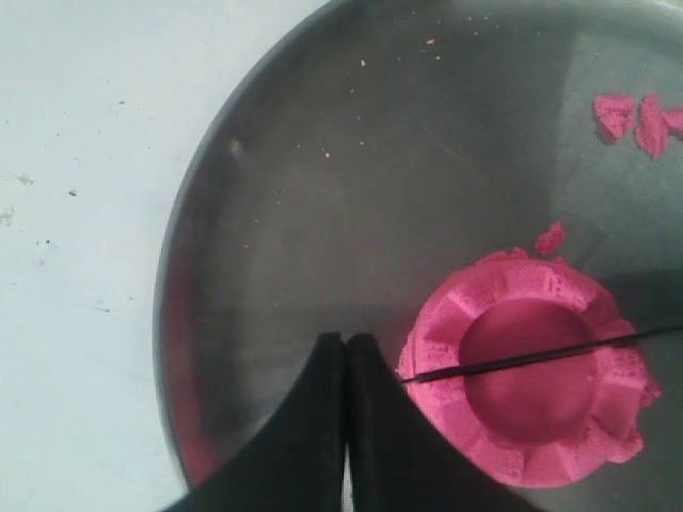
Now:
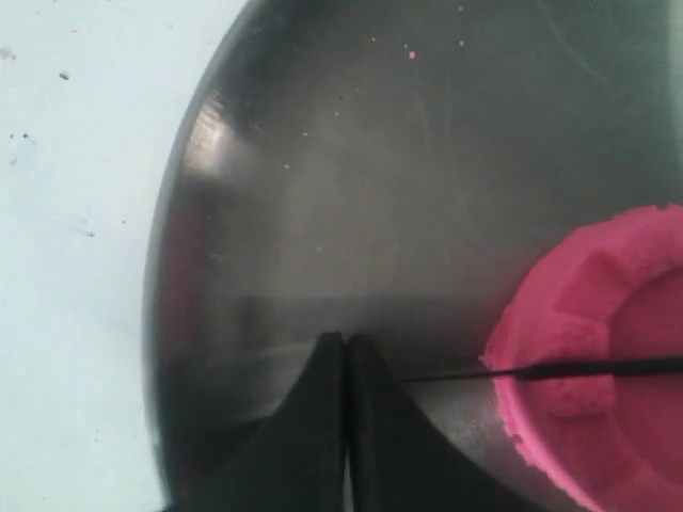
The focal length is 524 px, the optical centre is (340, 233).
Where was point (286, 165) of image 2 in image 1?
[246, 246]
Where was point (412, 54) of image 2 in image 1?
[327, 155]
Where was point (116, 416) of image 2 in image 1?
[141, 442]
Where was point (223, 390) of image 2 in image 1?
[217, 414]
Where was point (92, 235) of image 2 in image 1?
[107, 311]
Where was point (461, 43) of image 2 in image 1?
[361, 143]
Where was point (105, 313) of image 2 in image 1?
[124, 367]
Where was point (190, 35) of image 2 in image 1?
[165, 153]
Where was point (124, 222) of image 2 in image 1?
[131, 298]
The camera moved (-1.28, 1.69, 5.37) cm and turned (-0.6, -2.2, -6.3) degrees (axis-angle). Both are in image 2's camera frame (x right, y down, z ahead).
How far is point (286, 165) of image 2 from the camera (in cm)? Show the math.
Same point in image 1: (246, 246)
Lens distortion: small
With the camera's turn undone = (246, 246) rotated by (0.6, 2.2, 6.3) degrees = (266, 231)
Parallax in y = 231 − 165 = 66 px
Pixels from centre = 231 − 233 = -2 px
Depth = (focal length × move down − pixels from centre × move ahead) / parallax = (524 × 1.69 − (-2) × 5.37) / 66 = (885.56 − (-10.74)) / 66 = 896.3 / 66 = 13.6 cm
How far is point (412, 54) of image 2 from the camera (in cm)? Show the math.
Same point in image 1: (327, 155)
Lens distortion: small
With the camera's turn undone = (327, 155) rotated by (0.6, 2.2, 6.3) degrees = (356, 150)
Parallax in y = 150 − 54 = 96 px
Pixels from centre = 150 − 233 = -83 px
Depth = (focal length × move down − pixels from centre × move ahead) / parallax = (524 × 1.69 − (-83) × 5.37) / 96 = (885.56 − (-445.71)) / 96 = 1331.27 / 96 = 13.9 cm
